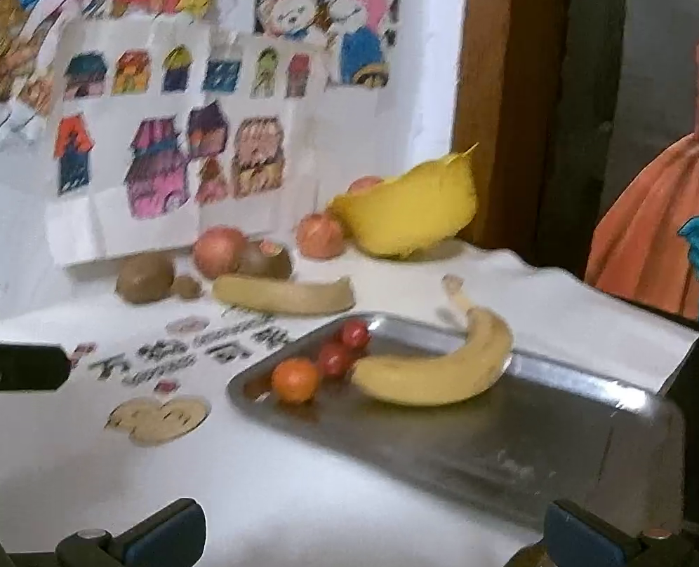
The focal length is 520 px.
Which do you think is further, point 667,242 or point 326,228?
point 667,242

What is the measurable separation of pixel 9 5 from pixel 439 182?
20.46 inches

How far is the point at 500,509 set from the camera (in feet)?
0.830

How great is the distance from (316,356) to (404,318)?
0.101 metres

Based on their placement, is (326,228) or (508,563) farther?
(326,228)

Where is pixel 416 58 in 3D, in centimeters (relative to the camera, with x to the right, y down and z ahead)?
(10.3, -37.2, 80.0)

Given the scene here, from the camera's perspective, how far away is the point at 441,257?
2.399 ft

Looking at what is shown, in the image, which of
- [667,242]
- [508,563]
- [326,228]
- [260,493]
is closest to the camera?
[508,563]

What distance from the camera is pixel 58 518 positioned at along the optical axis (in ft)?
0.765

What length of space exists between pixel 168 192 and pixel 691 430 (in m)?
1.049

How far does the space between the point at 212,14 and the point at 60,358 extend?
19.29 inches

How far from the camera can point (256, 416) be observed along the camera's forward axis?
0.327 m

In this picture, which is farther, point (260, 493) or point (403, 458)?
point (403, 458)

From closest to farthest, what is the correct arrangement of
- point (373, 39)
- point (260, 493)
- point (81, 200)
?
point (260, 493)
point (81, 200)
point (373, 39)

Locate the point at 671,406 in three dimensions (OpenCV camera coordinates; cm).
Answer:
(25.0, 8.7, 34.5)

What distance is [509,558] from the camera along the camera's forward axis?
226mm

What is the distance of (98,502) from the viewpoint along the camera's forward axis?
0.818 feet

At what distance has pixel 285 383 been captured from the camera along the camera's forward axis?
0.353 m

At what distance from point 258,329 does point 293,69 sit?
36.4cm

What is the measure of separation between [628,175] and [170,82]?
0.769 meters

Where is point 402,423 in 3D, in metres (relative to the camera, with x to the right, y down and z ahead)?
(0.035, 0.093, 0.342)

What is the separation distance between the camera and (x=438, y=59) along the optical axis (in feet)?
2.620

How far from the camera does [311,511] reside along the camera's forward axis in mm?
258
